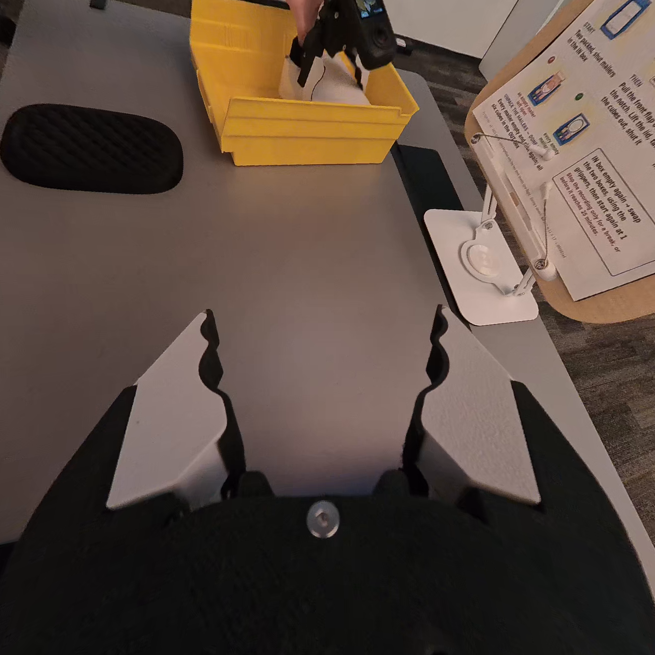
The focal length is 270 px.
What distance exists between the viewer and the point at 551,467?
62 mm

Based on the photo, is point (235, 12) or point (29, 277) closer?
point (29, 277)

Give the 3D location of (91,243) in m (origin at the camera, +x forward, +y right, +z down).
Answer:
(0.313, -0.268, -0.095)

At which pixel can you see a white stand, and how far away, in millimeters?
(482, 262), 465 millimeters

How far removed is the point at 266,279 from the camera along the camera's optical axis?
1.166 feet

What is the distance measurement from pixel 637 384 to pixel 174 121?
2.356m

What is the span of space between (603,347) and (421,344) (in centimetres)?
190.4

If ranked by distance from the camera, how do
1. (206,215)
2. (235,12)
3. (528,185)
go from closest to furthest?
(528,185) < (206,215) < (235,12)

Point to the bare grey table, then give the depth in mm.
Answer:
(301, 248), 389 mm

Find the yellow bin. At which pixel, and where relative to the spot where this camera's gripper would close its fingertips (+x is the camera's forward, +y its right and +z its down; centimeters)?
[305, 134], offset (24.5, -3.1, -26.6)

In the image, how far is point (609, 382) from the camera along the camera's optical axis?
4.875 ft

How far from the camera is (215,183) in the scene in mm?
390

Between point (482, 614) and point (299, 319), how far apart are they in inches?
12.49

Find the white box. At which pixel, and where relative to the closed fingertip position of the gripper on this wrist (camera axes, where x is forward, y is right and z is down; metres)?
(340,93), offset (0.292, 0.022, -0.365)

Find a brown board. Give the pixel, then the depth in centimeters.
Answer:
(592, 308), 27.3 centimeters

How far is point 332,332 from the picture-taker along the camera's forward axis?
353mm

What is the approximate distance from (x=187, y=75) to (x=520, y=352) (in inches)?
27.75

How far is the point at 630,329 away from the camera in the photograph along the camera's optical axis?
172.7cm

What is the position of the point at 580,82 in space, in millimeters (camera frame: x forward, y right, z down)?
(287, 264, -256)

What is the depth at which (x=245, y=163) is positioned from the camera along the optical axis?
414mm

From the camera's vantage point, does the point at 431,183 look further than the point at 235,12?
Yes

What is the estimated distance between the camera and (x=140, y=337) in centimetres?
29.0
